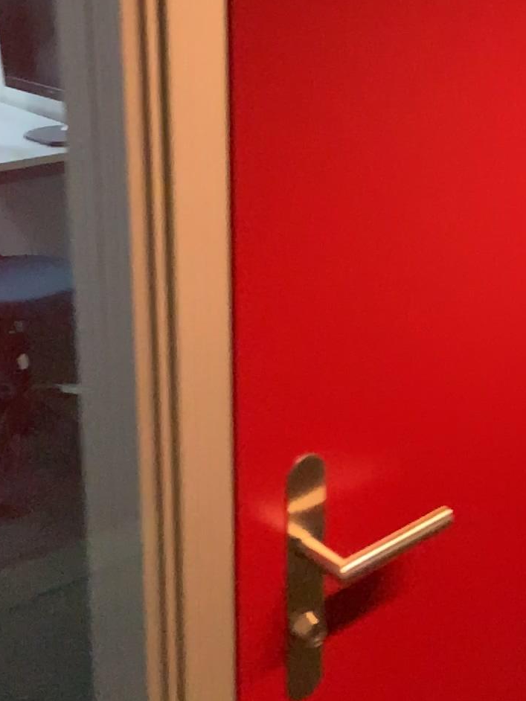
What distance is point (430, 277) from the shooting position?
1.02m

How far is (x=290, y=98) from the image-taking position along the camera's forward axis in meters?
0.86

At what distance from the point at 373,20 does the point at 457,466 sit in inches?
17.6

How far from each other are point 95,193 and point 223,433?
0.22m

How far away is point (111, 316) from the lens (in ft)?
2.78

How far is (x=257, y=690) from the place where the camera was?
1043mm

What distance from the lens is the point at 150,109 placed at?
80 centimetres

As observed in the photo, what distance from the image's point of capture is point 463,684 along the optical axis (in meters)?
1.24

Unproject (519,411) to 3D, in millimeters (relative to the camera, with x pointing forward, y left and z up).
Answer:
(1166, -251, -59)

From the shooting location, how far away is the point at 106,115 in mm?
793

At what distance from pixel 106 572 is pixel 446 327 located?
36cm

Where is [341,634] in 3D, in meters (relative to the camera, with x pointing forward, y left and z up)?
(1.09, -0.07, -0.25)

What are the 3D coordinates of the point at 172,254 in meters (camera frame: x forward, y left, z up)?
(0.85, 0.06, 0.07)

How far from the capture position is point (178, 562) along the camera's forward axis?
0.94 m

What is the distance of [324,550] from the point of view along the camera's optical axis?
3.39ft
